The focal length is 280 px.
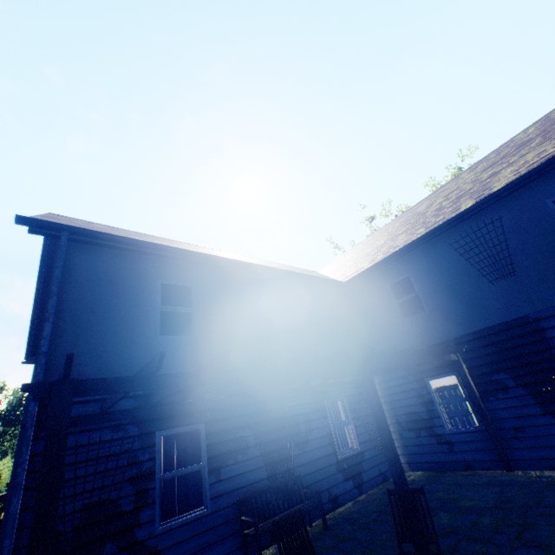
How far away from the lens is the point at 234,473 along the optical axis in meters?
6.11

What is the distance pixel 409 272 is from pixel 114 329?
936 cm

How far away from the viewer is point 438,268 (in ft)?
30.6

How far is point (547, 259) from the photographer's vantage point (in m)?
7.25

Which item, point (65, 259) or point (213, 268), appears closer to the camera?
point (65, 259)

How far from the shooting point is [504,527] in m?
4.67

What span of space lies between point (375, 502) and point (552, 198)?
9.17 m

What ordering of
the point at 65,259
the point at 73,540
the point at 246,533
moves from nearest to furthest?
the point at 73,540, the point at 246,533, the point at 65,259

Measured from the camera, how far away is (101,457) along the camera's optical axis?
492 cm

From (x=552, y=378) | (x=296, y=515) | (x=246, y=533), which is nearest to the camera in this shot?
(x=296, y=515)

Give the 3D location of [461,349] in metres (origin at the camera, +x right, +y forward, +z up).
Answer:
(5.55, 8.35, -2.18)

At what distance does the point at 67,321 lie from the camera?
5559mm

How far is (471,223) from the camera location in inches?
344

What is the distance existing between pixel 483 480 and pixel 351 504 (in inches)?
131

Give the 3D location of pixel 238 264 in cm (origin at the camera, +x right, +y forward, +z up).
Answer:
(-120, 862, 42)

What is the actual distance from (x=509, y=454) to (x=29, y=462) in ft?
34.7

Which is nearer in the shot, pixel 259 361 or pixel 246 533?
pixel 259 361

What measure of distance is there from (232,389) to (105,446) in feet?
8.12

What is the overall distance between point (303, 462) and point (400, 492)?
3.86 m

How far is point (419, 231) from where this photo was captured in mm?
10320

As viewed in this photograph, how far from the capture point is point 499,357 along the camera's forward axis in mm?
7734

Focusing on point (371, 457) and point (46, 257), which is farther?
point (46, 257)

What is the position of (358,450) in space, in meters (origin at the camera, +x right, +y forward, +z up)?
(2.48, 8.50, -5.30)
